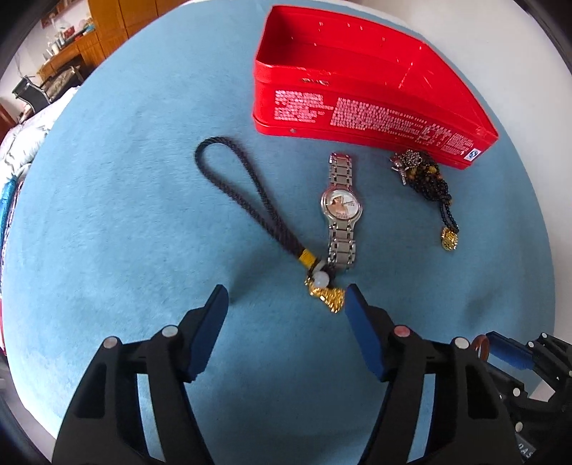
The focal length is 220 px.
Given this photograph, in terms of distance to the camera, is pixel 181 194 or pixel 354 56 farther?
pixel 354 56

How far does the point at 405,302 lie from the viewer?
132mm

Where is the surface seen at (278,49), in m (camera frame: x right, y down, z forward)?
(-0.010, -0.247, 0.214)

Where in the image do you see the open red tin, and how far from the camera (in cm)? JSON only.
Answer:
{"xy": [358, 111], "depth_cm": 13.6}

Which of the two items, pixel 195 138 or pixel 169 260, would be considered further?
pixel 195 138

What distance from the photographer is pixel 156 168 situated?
0.147 meters

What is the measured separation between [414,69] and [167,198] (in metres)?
0.403

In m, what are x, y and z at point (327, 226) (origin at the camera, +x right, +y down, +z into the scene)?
(0.028, -0.006, 0.145)

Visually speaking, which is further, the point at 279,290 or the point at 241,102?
the point at 241,102

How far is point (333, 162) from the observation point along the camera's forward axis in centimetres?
15.7

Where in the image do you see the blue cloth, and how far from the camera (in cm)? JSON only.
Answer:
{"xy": [125, 222], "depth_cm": 13.0}

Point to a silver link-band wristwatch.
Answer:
[341,211]

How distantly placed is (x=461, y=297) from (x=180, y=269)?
0.714ft

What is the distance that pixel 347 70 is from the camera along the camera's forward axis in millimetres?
215

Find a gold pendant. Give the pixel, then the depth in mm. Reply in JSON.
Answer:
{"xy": [449, 240], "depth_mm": 146}

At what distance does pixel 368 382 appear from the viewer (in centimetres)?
11.2

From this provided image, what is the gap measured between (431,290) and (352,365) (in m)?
0.082

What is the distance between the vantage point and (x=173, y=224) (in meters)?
0.134

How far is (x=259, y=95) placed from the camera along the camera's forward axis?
0.427 ft

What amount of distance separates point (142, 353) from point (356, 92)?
0.604 feet

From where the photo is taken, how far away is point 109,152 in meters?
0.149

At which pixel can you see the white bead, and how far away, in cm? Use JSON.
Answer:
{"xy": [321, 276], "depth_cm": 12.4}

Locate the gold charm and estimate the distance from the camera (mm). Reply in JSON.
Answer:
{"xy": [331, 299], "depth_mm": 127}
